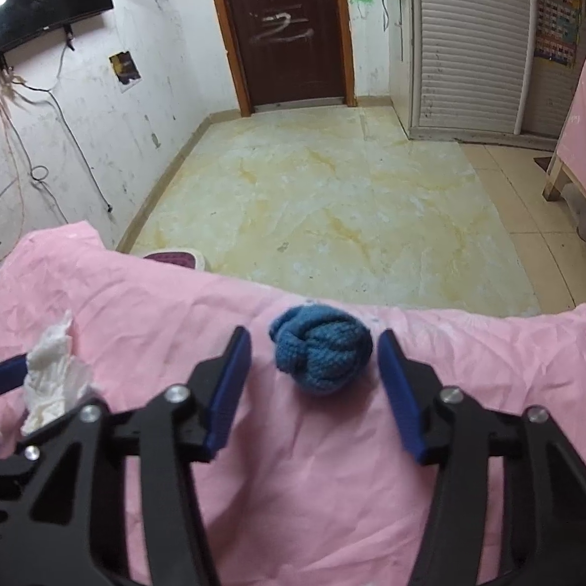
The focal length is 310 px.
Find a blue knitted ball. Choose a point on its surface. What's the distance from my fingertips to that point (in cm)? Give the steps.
Where the fingertips would meet: at (316, 348), depth ≈ 12.9 cm
Blue knitted ball: at (321, 356), depth ≈ 10.2 cm
Ahead = object depth - fingertip depth = 10.2 - 12.9 = -2.7 cm
Right of the fingertips ≈ 0.1 cm
Down from the fingertips ≈ -0.5 cm
Total distance = sqrt(ahead^2 + right^2 + down^2) = sqrt((-2.7)^2 + 0.1^2 + (-0.5)^2) = 2.7 cm
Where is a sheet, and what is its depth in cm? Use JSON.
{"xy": [308, 473], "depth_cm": 9.4}
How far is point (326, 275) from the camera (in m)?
1.11
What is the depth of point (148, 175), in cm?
148.8
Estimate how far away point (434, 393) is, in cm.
7.9
